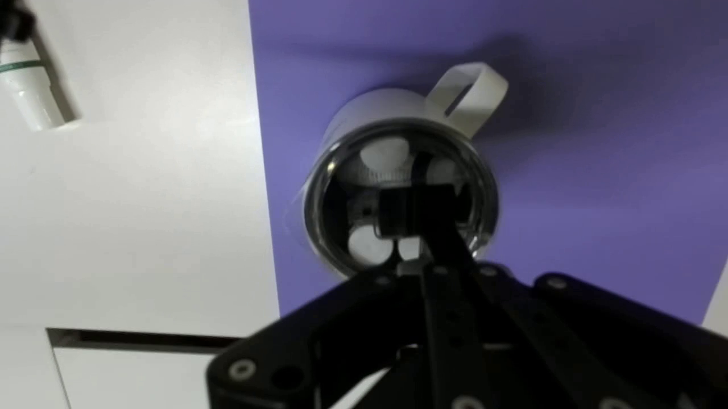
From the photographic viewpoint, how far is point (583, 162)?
27.3cm

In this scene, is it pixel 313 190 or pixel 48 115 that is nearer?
pixel 313 190

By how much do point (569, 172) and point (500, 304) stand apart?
0.669ft

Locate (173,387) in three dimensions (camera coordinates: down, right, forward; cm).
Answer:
(15.3, -16.3, 35.4)

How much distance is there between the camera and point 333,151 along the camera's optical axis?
17.1 cm

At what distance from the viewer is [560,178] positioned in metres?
0.277

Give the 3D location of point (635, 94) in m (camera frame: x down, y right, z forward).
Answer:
(-0.069, 0.165, 0.255)

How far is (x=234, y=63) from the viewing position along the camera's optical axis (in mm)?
249

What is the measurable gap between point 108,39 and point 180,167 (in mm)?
83

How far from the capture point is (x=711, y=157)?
0.272 metres

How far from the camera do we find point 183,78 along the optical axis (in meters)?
0.252

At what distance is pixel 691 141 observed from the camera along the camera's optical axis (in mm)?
268

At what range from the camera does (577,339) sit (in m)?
0.090

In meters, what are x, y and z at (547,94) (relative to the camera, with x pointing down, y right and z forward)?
(-0.069, 0.111, 0.255)

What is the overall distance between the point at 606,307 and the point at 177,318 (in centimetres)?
30.7

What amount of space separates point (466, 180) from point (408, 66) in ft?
0.336

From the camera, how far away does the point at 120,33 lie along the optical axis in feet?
0.792

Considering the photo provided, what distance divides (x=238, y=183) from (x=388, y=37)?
0.134 metres

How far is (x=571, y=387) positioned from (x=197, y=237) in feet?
0.891

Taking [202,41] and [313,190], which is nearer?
[313,190]

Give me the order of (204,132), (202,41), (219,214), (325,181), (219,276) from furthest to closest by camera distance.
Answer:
(219,276)
(219,214)
(204,132)
(202,41)
(325,181)

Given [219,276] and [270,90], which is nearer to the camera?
[270,90]

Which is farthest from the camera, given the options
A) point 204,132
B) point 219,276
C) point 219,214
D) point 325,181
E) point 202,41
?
point 219,276
